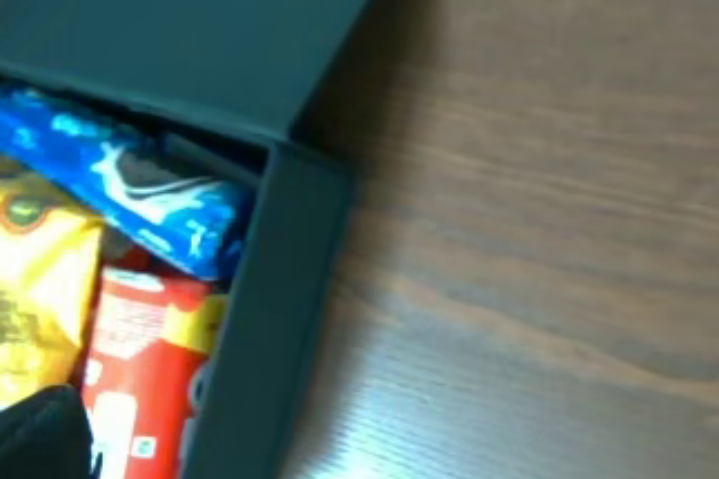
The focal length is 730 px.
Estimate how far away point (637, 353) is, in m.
0.317
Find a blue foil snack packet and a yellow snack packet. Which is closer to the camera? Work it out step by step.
Blue foil snack packet: pixel (172, 208), depth ~ 30.1 cm
Yellow snack packet: pixel (7, 290), depth ~ 33.7 cm
Compare the depths: 30.1 < 33.7
Closer: blue foil snack packet
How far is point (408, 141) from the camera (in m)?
0.363
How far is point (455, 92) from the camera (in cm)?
36.0
